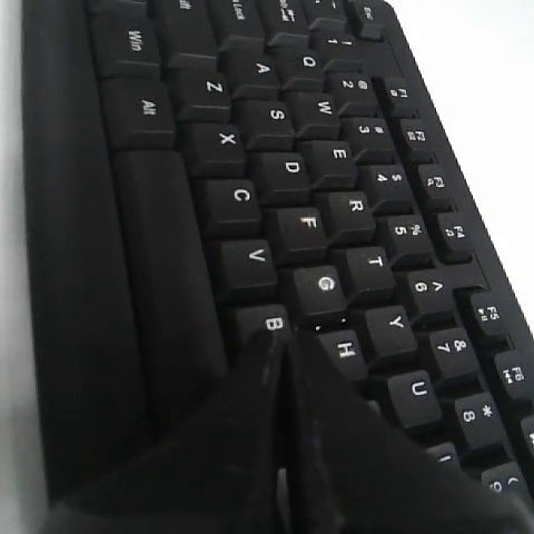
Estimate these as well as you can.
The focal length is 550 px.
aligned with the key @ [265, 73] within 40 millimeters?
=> No.
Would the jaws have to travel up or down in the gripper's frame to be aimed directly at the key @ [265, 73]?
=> Up.
